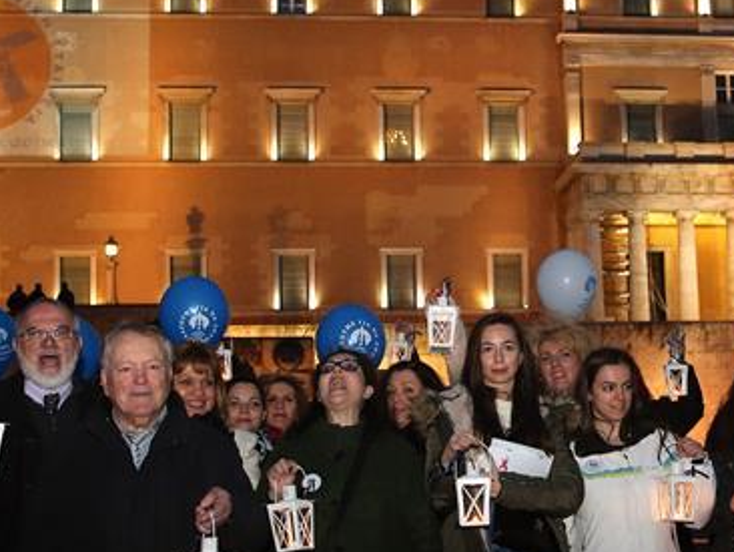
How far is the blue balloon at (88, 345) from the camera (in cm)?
764.1
